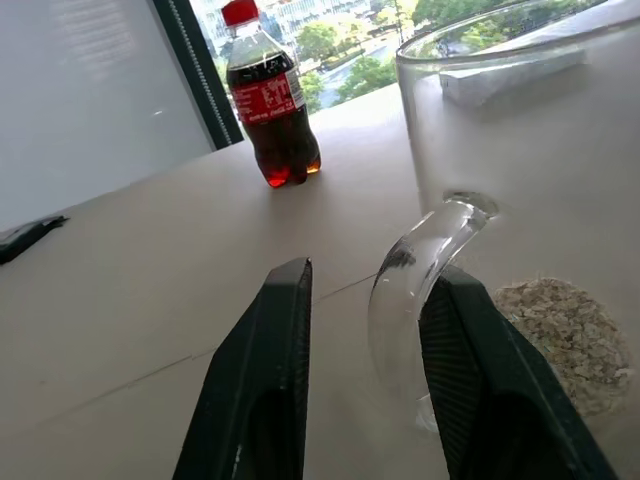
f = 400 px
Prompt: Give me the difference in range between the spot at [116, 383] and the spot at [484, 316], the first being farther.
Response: Around 12.9cm, I think.

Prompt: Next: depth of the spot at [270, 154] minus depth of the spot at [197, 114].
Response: My estimate is -39.4cm.

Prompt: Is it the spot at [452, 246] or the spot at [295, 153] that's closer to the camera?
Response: The closer one is the spot at [452, 246].

